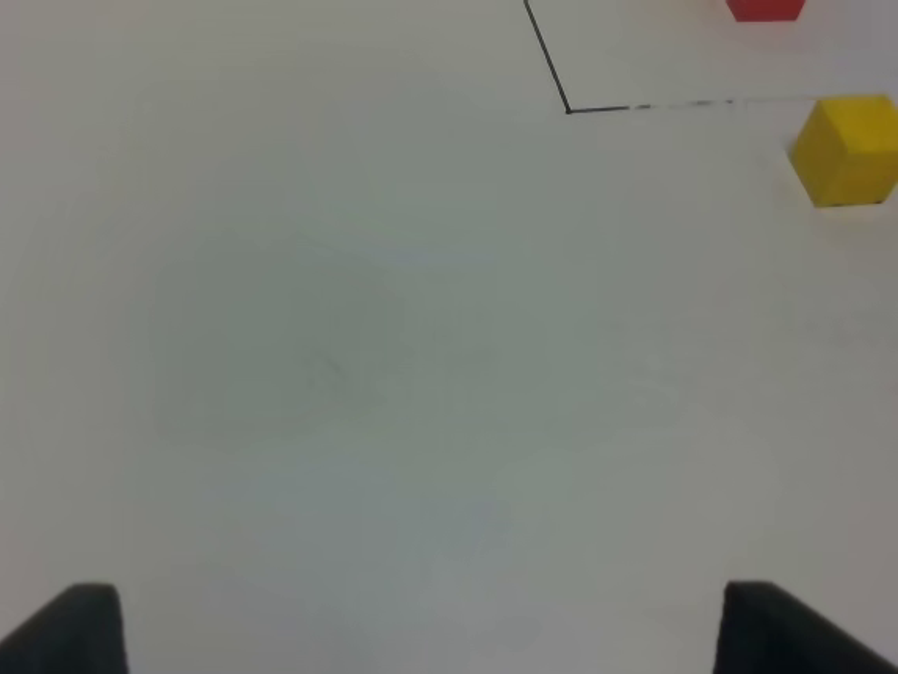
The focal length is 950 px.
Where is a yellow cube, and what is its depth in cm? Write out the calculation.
Pixel: (843, 155)
Edge pixels: (844, 97), (844, 204)
Span in pixels = 204 - 97 = 107 px
True span ~ 5.3 cm
Depth = focal length * true span / span in pixels = 950 * 5.3 / 107 = 47.1 cm
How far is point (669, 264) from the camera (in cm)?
46.2
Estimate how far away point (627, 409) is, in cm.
41.1
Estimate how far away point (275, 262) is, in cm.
44.5
